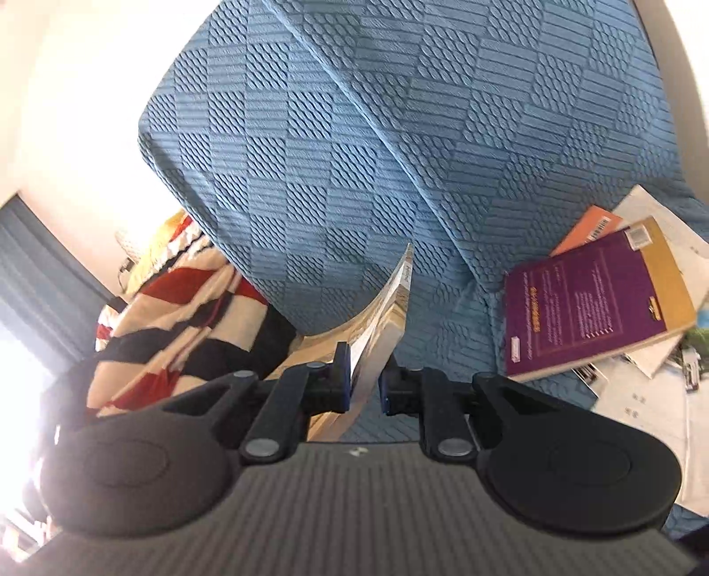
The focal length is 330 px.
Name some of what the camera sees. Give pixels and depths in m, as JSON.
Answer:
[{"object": "orange book", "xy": [585, 226], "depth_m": 0.322}, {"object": "purple book", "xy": [585, 301], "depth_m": 0.288}]

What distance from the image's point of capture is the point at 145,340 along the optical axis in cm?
56.7

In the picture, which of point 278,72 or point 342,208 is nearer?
point 278,72

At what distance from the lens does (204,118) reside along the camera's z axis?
37.8cm

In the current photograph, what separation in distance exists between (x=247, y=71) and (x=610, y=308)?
48.3 cm

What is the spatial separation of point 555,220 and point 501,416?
1.100 feet

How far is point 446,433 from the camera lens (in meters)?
0.06

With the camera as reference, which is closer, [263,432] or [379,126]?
[263,432]

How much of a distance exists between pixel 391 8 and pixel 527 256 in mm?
311

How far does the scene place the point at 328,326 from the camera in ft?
1.84

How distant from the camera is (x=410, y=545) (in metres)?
0.04

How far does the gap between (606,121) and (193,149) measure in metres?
0.54

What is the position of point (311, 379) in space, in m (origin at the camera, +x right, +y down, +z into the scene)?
(-0.014, 0.026, 0.089)

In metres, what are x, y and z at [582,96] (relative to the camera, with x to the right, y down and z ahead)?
(0.221, -0.190, 0.233)

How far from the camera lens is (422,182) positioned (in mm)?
327

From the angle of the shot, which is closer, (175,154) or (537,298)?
(537,298)

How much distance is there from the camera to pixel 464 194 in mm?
326

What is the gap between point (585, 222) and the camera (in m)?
0.32
